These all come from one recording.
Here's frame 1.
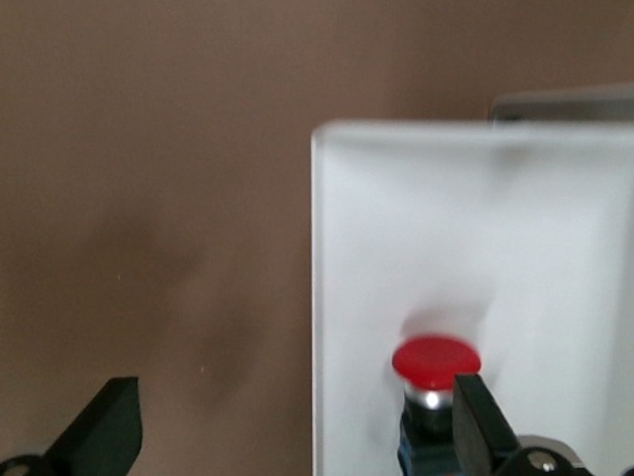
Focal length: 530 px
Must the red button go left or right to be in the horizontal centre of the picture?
Left
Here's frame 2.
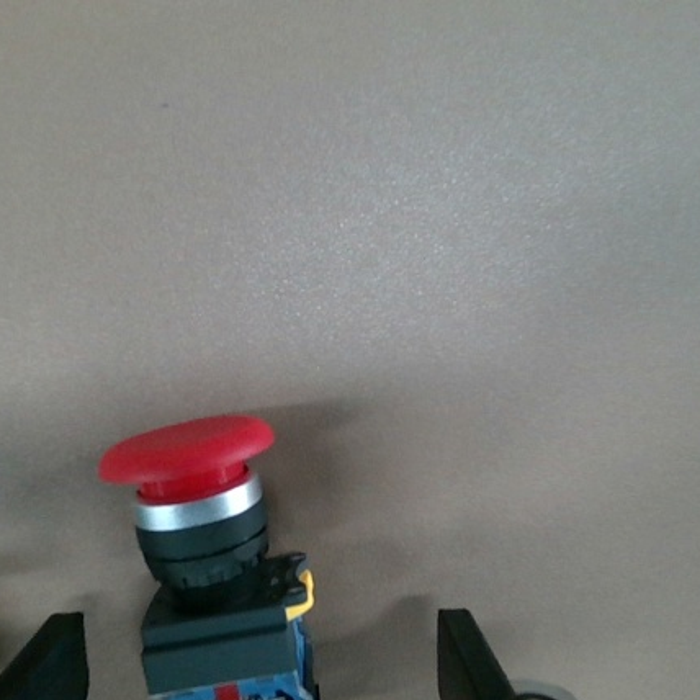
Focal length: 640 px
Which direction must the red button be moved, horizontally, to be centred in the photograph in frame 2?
Right
